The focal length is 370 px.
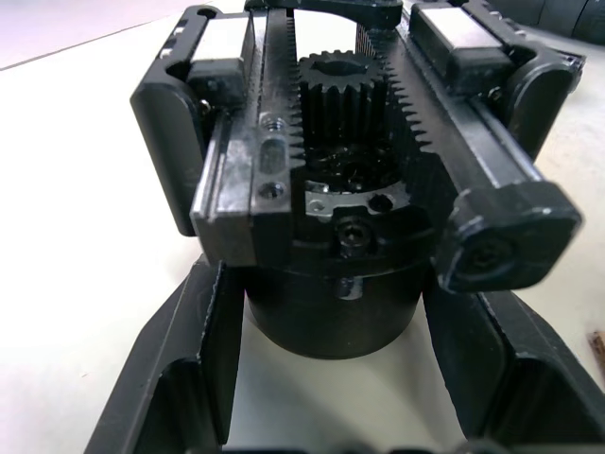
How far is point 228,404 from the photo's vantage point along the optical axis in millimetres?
70

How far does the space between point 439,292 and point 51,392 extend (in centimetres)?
9.0

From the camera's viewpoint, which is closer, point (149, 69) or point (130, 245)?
point (149, 69)

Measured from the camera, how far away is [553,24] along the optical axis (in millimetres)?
257

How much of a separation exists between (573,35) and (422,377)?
0.281m

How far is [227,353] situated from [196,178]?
34 millimetres

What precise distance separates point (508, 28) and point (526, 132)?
0.70 inches

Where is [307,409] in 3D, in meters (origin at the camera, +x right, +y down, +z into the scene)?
(0.002, 0.042, 0.085)

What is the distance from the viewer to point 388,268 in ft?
0.192

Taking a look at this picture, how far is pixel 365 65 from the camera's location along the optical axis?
0.070 metres

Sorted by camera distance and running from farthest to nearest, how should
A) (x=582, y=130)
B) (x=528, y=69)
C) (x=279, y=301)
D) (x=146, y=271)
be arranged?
(x=582, y=130) → (x=146, y=271) → (x=279, y=301) → (x=528, y=69)

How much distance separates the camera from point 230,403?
72mm

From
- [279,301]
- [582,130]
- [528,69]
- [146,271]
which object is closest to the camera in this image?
[528,69]

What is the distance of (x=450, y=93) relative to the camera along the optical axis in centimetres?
5.7

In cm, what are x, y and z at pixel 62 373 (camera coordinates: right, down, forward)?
(-5.7, 3.5, 8.9)

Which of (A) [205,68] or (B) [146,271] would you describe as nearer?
(A) [205,68]

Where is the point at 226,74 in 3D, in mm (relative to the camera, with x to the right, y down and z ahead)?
(-11, -22, 54)

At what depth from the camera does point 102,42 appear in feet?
0.816

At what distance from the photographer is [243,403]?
8.6 cm

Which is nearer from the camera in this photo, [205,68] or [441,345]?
[205,68]

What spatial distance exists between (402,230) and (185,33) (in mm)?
48

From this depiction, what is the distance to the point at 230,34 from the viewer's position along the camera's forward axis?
6.1cm
